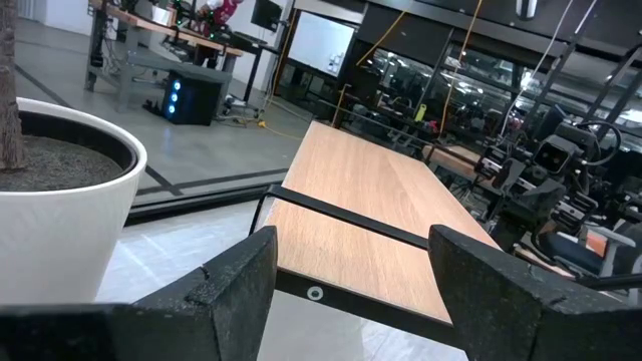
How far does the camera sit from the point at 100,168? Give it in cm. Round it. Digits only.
22
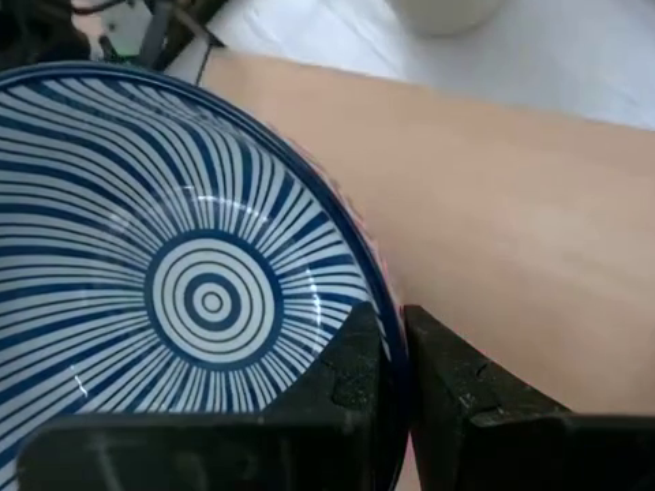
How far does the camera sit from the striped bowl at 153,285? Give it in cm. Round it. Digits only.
15
